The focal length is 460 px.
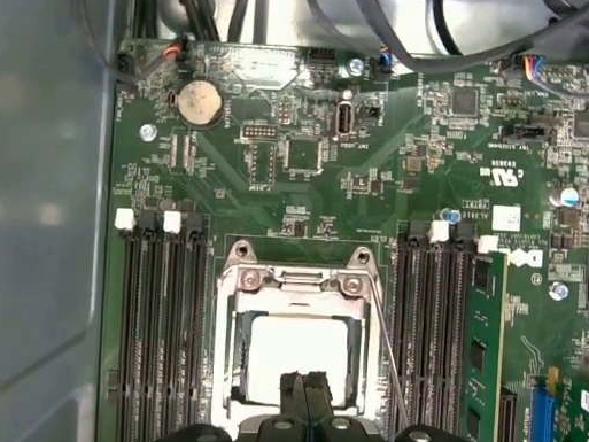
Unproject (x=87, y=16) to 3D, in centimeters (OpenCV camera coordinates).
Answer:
(-7.9, -7.9, 16.8)

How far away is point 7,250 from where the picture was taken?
0.133 meters

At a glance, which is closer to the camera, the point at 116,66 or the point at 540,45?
the point at 116,66

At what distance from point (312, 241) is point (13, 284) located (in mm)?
121

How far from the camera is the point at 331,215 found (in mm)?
212

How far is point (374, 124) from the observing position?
0.212 meters

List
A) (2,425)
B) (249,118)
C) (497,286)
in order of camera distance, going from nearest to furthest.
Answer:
(2,425) → (497,286) → (249,118)

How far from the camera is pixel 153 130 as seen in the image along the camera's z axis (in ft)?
0.673

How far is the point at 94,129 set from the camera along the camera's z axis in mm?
193

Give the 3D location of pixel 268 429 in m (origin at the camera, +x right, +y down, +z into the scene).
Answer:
(-0.006, 0.049, 0.108)

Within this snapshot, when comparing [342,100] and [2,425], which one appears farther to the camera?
[342,100]

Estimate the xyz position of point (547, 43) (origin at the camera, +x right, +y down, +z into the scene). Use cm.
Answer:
(12.5, -8.8, 22.6)

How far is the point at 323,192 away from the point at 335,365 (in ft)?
0.255

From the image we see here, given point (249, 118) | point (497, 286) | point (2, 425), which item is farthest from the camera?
point (249, 118)

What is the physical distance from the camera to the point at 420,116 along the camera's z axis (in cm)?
21.3

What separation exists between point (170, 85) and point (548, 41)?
0.610 ft

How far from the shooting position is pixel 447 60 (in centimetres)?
20.4

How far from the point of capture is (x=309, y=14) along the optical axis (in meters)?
0.223

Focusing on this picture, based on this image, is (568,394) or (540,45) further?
(540,45)

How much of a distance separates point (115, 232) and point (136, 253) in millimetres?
14

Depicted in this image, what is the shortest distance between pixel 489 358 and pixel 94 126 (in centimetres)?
19.2

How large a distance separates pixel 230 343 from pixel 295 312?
33 mm

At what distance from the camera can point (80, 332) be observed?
0.190 m
